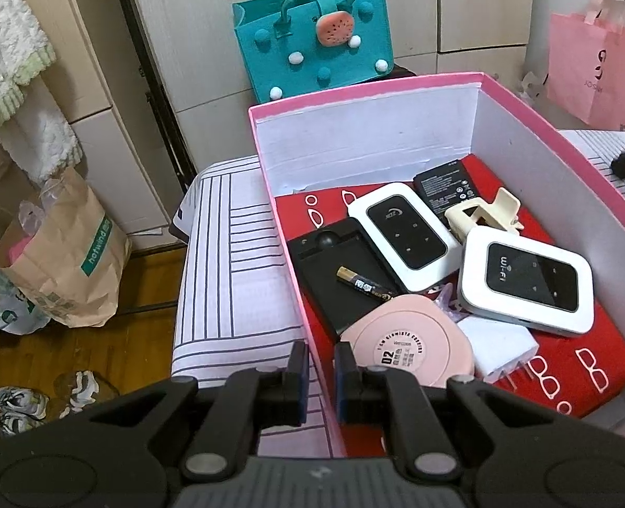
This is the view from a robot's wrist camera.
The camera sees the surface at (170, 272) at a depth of 121 centimeters.
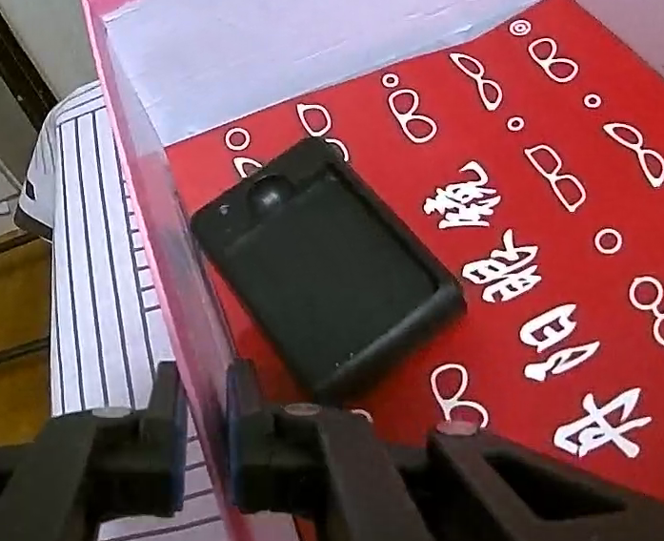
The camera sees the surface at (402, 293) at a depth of 22 centimeters.
